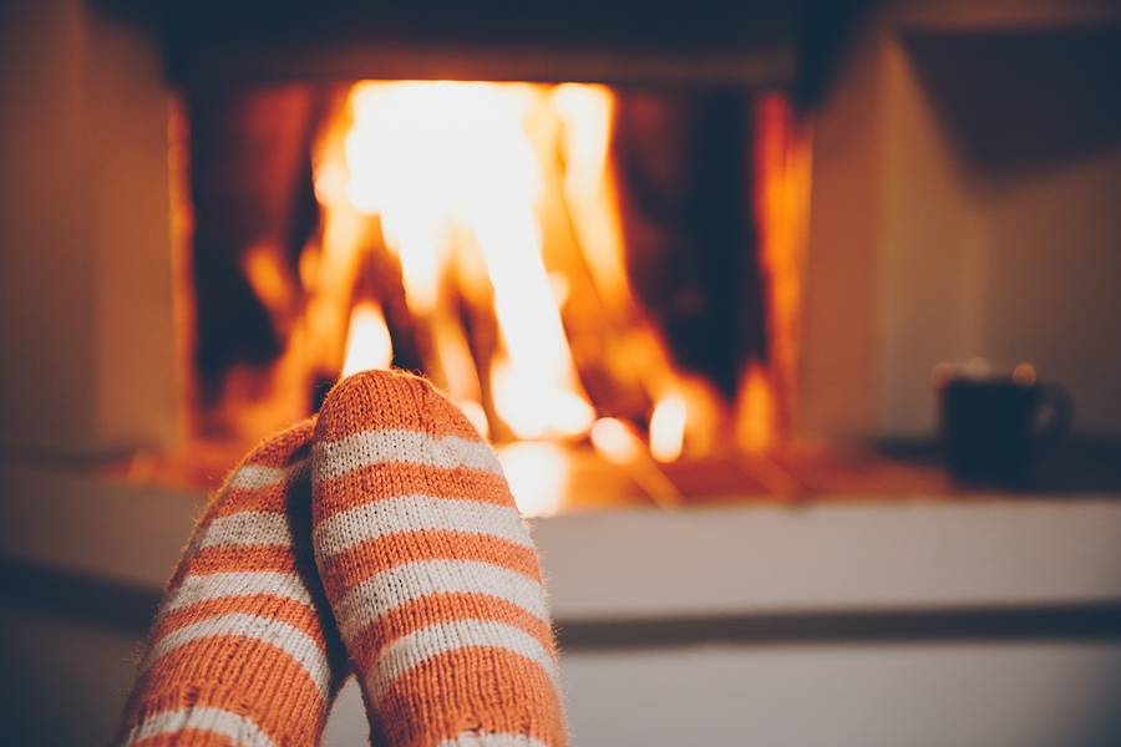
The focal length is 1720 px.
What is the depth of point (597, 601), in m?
1.403
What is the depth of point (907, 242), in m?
1.592
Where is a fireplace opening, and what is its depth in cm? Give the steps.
Location: (502, 269)
Edges: (183, 224), (796, 304)
Size in pixels = √((796 - 183)² + (304 - 224)²) = 618 px
Real size ≈ 60.1 cm
Depth = focal length · real size / size in pixels = 1720 · 60.1 / 618 = 167.3 cm
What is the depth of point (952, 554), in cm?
141.7
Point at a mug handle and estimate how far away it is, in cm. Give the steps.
Location: (1053, 415)
Edges: (1048, 447), (1056, 384)
Size in pixels = √((1056 - 1048)² + (447 - 384)²) = 64 px
Real size ≈ 5.5 cm
Depth = focal length · real size / size in pixels = 1720 · 5.5 / 64 = 147.8 cm
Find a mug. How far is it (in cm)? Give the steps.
Location: (1000, 422)
Edges: (942, 440), (1073, 402)
Size in pixels = √((1073 - 942)² + (440 - 402)²) = 136 px
Real size ≈ 11.6 cm
Depth = focal length · real size / size in pixels = 1720 · 11.6 / 136 = 146.7 cm
